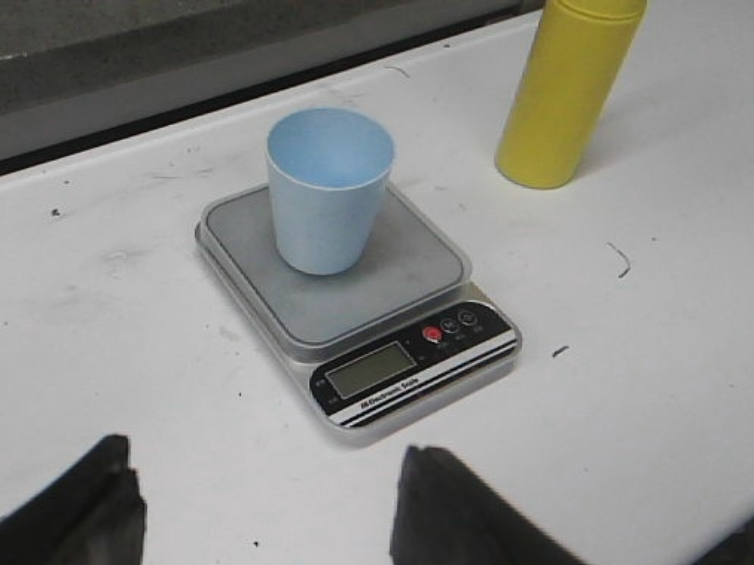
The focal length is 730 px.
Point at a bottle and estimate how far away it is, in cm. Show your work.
Pixel: (583, 36)
Opposite edges: (525, 67), (604, 101)
Apparent size = √((604 - 525)² + (101 - 67)²) = 86 px
Real size ≈ 6.1 cm
Depth = focal length × real size / apparent size = 730 × 6.1 / 86 = 51.8 cm
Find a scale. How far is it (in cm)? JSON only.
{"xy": [381, 341], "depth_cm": 45.6}
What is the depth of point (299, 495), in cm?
41.1
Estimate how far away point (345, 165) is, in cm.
45.8
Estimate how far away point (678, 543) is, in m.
0.40
